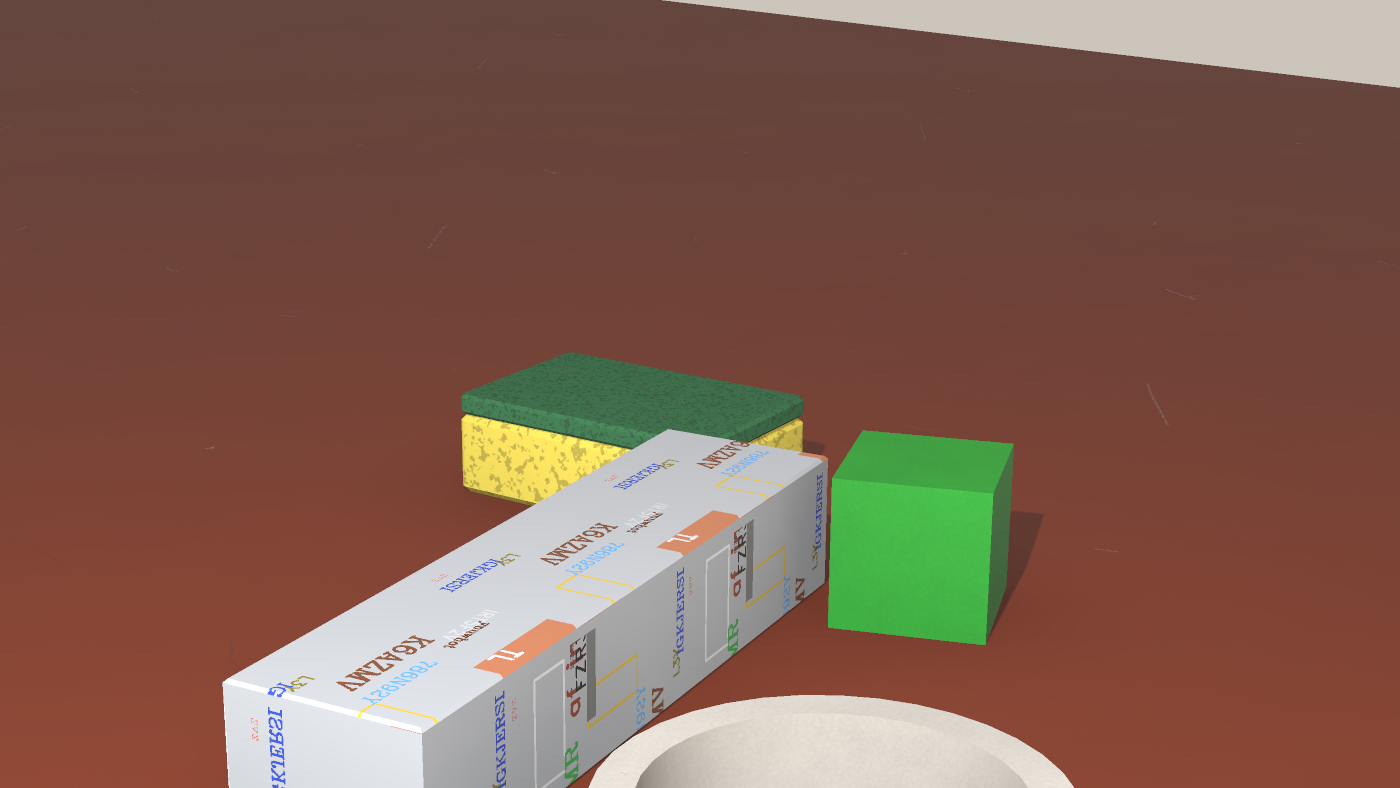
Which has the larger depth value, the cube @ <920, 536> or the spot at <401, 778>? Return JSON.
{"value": "cube @ <920, 536>"}
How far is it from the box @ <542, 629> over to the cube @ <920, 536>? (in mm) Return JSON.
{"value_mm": 120}
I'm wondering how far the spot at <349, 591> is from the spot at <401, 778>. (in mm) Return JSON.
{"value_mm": 160}
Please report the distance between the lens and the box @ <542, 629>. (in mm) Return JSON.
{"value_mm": 457}
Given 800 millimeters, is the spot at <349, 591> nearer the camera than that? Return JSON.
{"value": true}
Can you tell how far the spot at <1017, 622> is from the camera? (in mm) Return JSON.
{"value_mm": 556}
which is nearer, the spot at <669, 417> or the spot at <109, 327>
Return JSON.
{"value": "spot at <669, 417>"}
